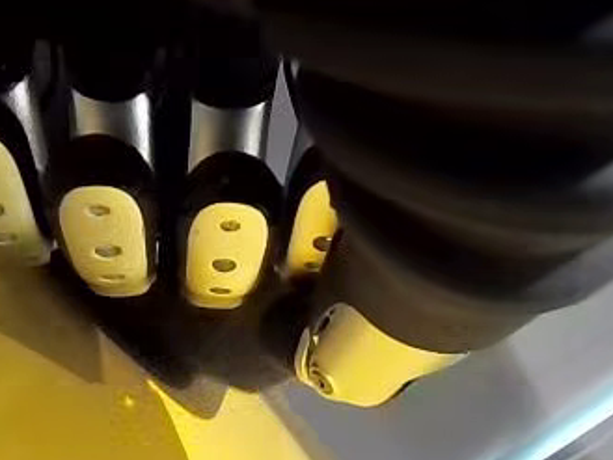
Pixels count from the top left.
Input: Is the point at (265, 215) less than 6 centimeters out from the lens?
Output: no
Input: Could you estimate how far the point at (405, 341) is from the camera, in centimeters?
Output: About 9.1 centimeters from the camera.
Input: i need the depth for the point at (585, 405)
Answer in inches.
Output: 32.2 inches, roughly.
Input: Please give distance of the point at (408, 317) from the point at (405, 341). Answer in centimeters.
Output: ~0.8 centimeters
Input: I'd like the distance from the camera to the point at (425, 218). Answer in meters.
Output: About 0.069 meters from the camera.
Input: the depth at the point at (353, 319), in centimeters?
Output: The camera is 9.5 centimeters from the point at (353, 319).
